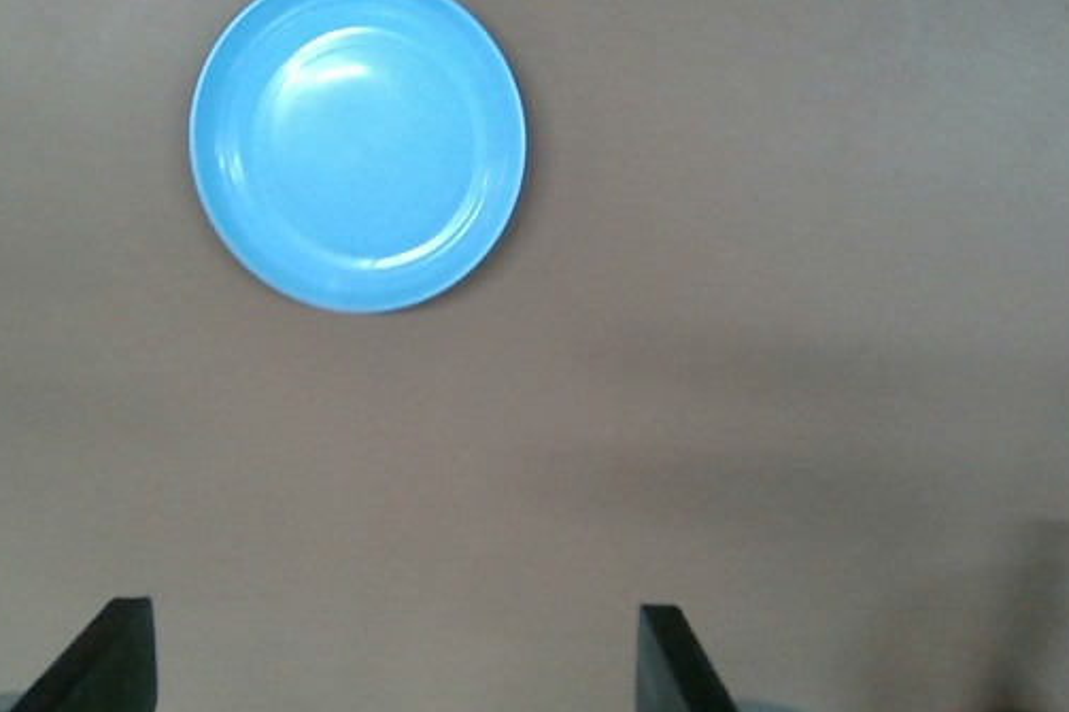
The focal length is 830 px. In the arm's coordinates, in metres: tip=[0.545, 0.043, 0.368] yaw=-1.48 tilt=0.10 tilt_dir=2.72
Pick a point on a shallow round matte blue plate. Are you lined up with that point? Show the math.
Shallow round matte blue plate: pixel (355, 128)
Spot straight below the gripper: (462, 301)
Offset right in the picture: about -0.064 m
Offset up in the picture: about 0.108 m
Picture right, in the arm's axes = (cos(yaw), sin(yaw)) = (cos(-1.48), sin(-1.48)) = (0.091, -0.996)
Picture up, in the arm's axes = (-sin(yaw), cos(yaw)) = (0.996, 0.091)
Move = offset right * picture right + offset up * picture up = -0.064 * (0.091, -0.996) + 0.108 * (0.996, 0.091) = (0.102, 0.074) m
New position = tip + move = (0.545, 0.043) + (0.102, 0.074) = (0.647, 0.117) m
Distance to move = sqrt(0.102^2 + 0.074^2) = 0.126 m
Lined up (within 0.02 m)? 0.126 >= 0.02, so no
